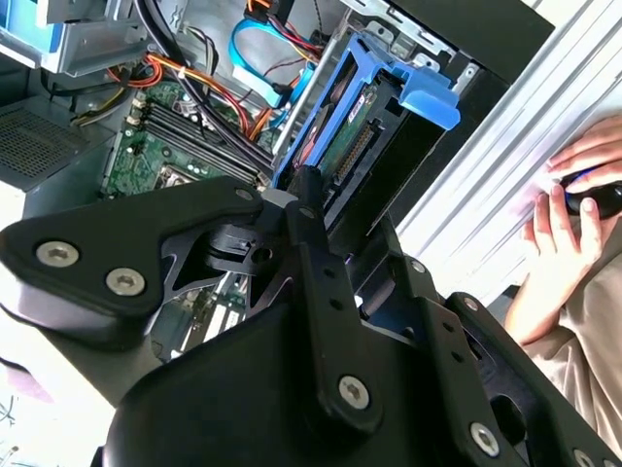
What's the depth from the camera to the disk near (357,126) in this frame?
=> The camera is 13.5 centimeters from the disk near (357,126).
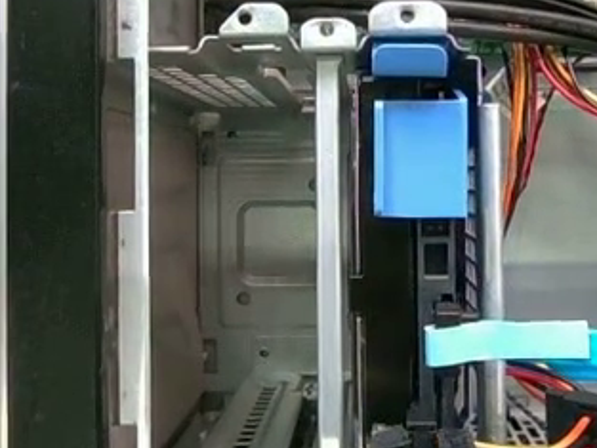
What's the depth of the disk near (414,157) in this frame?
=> The camera is 16.5 centimeters from the disk near (414,157).
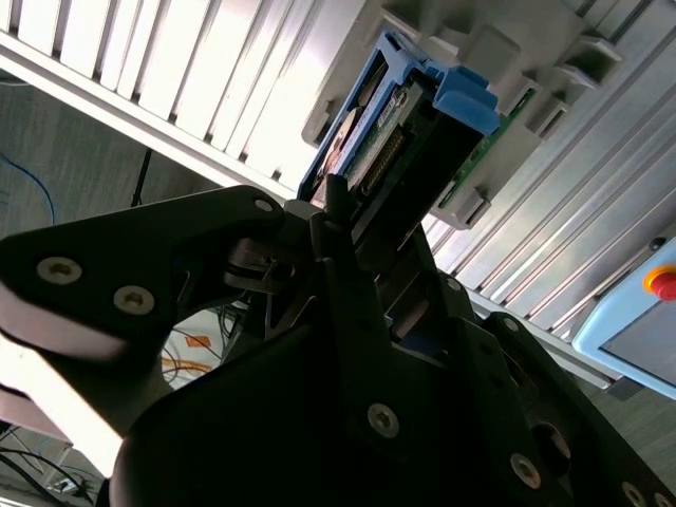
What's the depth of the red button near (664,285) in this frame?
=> The camera is 42.4 centimeters from the red button near (664,285).
